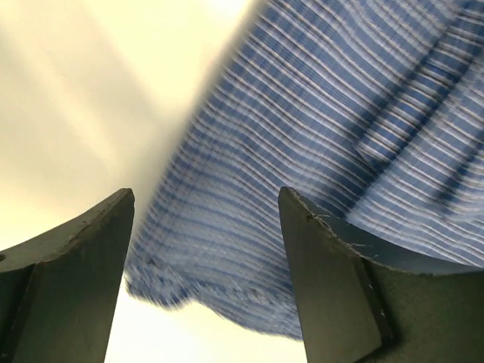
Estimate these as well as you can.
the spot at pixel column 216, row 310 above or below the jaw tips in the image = below
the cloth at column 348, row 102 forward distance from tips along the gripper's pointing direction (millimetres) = 46
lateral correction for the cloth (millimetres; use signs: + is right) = +71
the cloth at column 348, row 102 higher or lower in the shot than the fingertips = higher
